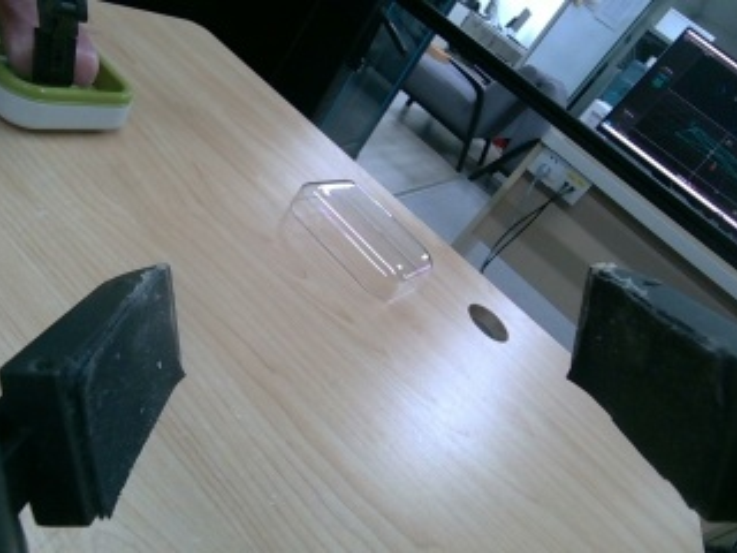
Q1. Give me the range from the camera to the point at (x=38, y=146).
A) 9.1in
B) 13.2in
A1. B)

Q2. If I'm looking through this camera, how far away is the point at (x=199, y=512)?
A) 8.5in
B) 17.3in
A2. A)

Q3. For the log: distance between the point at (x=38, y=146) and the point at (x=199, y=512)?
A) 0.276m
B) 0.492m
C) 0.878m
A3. A)

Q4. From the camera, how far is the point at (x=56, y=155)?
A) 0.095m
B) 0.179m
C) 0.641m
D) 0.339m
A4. D)

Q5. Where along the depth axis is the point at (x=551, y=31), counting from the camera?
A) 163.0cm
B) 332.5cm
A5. B)

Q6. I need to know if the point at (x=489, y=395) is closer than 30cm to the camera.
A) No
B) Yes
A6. A)

